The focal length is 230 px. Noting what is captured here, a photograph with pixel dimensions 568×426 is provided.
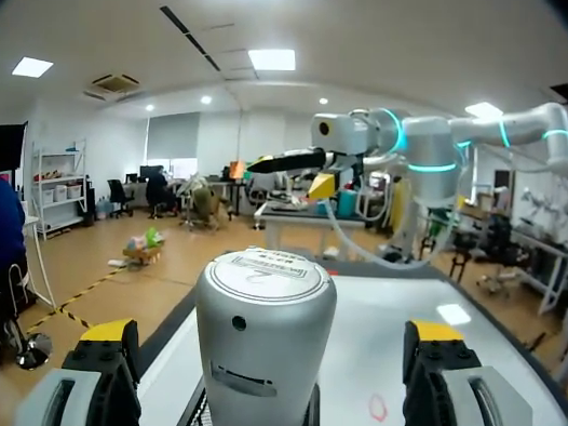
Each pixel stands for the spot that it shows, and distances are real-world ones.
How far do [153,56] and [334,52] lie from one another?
2.382m

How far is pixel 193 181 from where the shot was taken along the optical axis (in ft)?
13.046

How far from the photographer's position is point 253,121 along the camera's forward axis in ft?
15.833

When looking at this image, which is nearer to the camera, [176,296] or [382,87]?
[176,296]

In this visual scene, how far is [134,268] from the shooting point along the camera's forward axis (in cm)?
199.4

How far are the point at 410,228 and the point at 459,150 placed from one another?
6.222 feet

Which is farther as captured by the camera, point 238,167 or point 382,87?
point 238,167

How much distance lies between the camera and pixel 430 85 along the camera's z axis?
2.573 metres

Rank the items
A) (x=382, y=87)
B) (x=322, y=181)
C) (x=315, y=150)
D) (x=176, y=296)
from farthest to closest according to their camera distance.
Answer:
(x=382, y=87), (x=176, y=296), (x=315, y=150), (x=322, y=181)

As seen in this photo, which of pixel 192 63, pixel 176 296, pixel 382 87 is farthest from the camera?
pixel 382 87

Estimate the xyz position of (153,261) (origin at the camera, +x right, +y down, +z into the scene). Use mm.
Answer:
(-1467, 530, 2247)

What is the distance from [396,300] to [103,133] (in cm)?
555.0

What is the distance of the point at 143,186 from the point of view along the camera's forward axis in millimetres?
4618

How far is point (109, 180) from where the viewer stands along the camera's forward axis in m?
3.870

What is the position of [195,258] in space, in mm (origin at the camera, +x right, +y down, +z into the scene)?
(-1020, 528, 2484)

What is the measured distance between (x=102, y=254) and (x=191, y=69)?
2.957 meters

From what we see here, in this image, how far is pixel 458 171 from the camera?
34.7cm

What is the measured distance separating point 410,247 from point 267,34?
2778 millimetres

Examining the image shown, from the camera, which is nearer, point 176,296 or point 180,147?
point 176,296

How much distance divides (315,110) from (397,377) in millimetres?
5253

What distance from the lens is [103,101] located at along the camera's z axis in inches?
123.61

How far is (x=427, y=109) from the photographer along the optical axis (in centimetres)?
342.7

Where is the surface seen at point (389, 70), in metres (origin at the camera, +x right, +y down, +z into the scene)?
(1.502, -2.028, 2.539)
